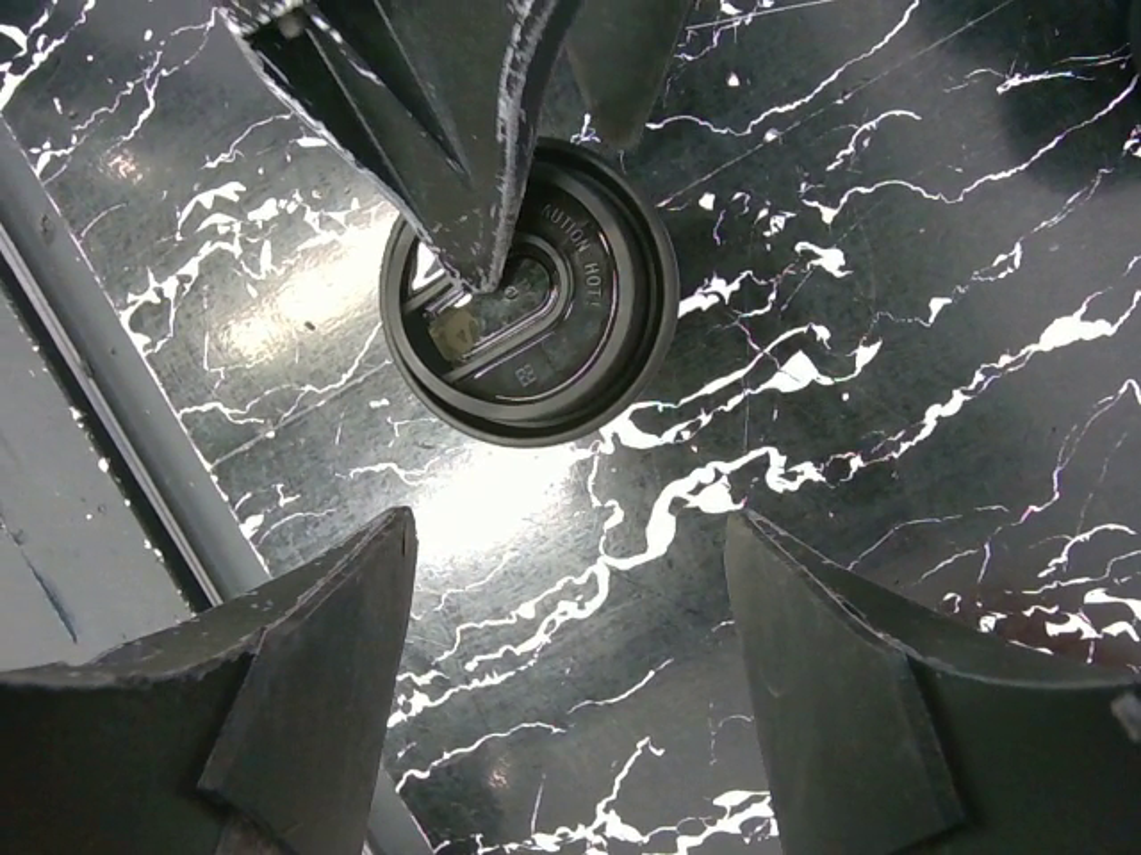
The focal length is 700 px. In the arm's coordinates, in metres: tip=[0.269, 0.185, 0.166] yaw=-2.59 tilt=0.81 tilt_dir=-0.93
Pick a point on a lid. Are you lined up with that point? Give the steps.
Lid: at (528, 294)
Spot straight below the gripper: (607, 458)
Error right in the picture ~ -0.017 m
Error up in the picture ~ 0.055 m
Picture right, in the arm's axes = (cos(yaw), sin(yaw)) = (cos(-2.59), sin(-2.59)) = (-0.852, -0.524)
Picture up, in the arm's axes = (-sin(yaw), cos(yaw)) = (0.524, -0.852)
Move = error right * picture right + error up * picture up = -0.017 * (-0.852, -0.524) + 0.055 * (0.524, -0.852) = (0.043, -0.038) m
Goal = tip + move = (0.269, 0.185) + (0.043, -0.038) = (0.312, 0.147) m
Length of the move = sqrt(0.043**2 + (-0.038)**2) = 0.057 m
Lined up (within 0.02 m)? 0.057 >= 0.02, so no
